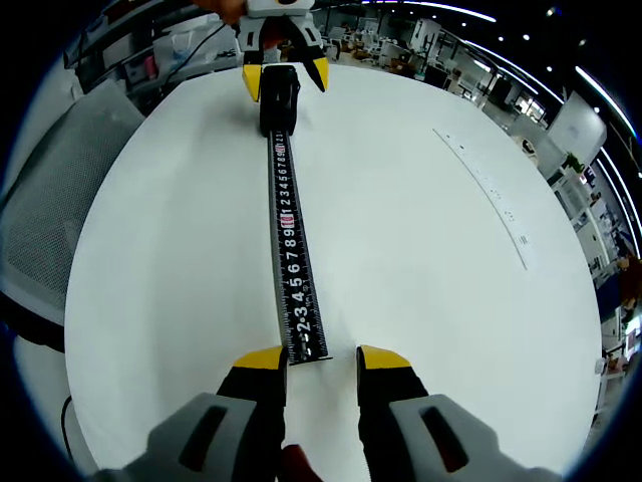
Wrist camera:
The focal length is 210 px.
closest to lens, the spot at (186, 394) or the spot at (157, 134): the spot at (186, 394)
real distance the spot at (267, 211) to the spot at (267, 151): 0.09 meters
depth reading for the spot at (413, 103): 0.38 meters
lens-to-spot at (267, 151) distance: 0.22 meters
